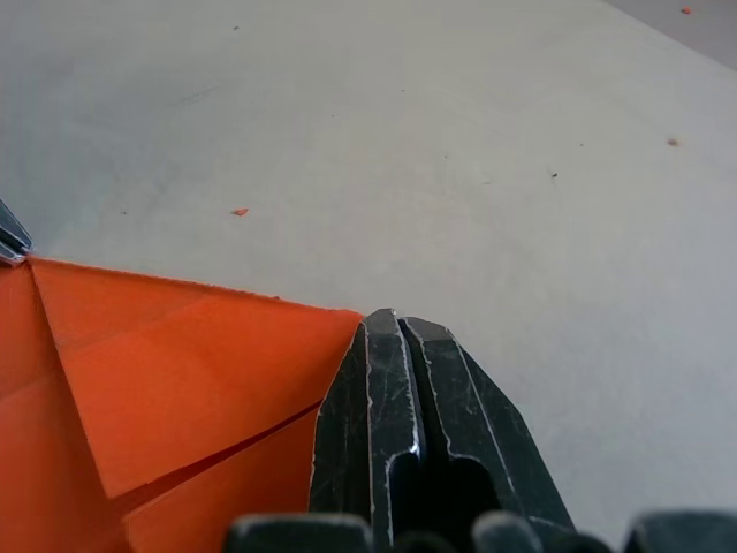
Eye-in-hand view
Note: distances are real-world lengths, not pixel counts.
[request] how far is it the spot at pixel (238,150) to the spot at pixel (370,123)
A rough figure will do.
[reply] 4 cm
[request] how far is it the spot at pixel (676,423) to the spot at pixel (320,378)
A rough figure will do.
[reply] 8 cm
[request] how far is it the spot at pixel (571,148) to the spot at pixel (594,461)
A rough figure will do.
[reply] 10 cm
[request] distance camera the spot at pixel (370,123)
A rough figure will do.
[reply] 15 cm
